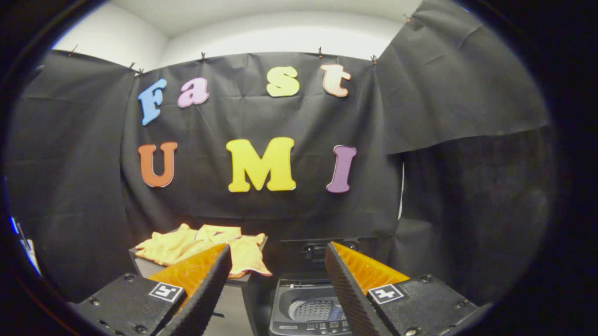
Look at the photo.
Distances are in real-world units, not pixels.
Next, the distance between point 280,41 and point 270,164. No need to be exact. Approx. 102cm
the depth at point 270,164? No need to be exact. Approx. 96cm
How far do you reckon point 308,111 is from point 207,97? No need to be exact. Approx. 60cm
